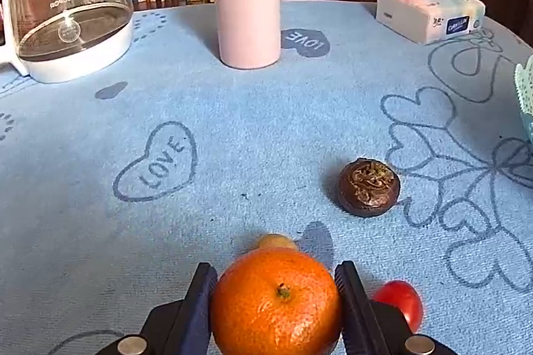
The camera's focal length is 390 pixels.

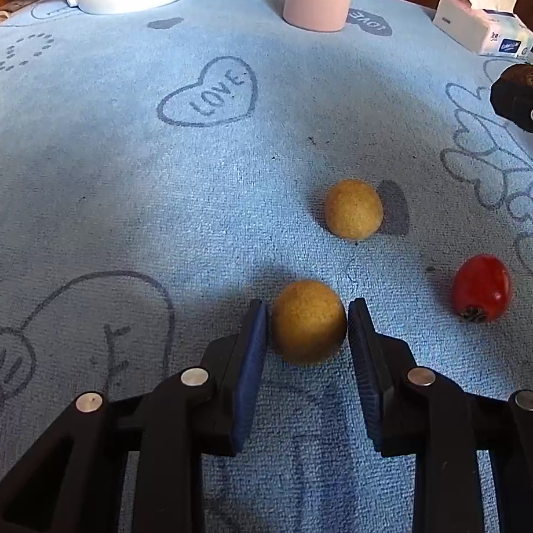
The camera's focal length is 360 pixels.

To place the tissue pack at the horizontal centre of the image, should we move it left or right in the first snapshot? left
